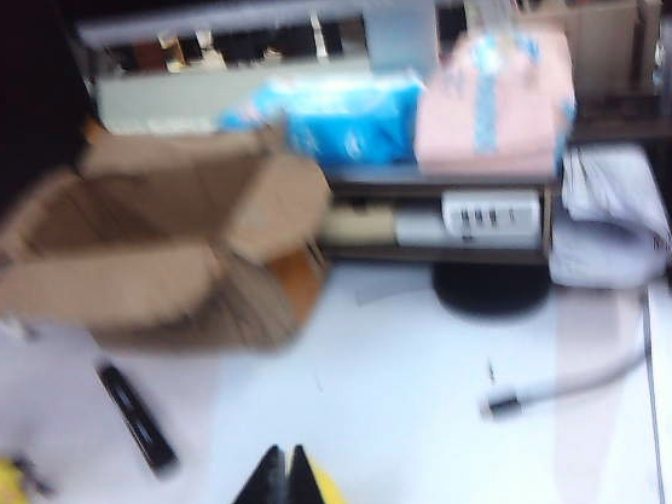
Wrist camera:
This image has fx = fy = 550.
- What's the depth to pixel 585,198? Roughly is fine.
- About 41 centimeters from the camera.
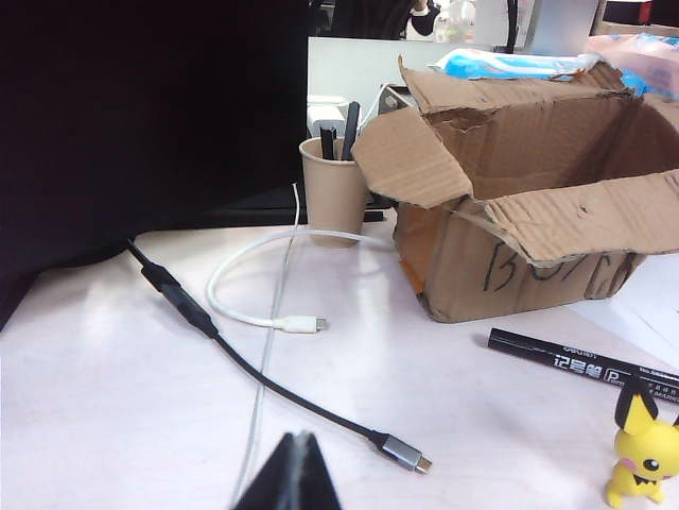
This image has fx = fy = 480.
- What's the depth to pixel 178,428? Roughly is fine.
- About 28 centimeters from the camera.
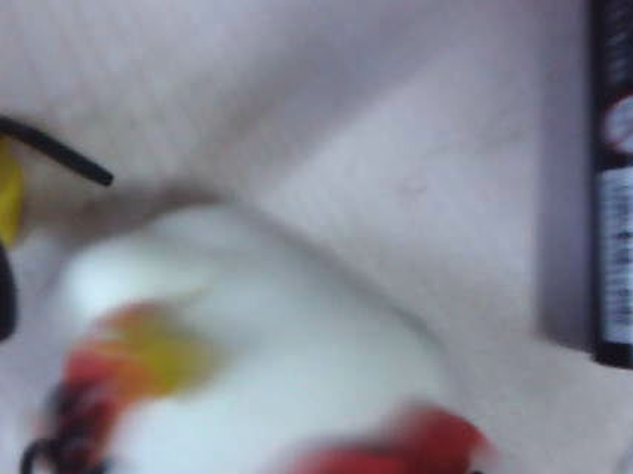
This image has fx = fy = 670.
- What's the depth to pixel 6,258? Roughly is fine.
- About 7 centimeters from the camera.
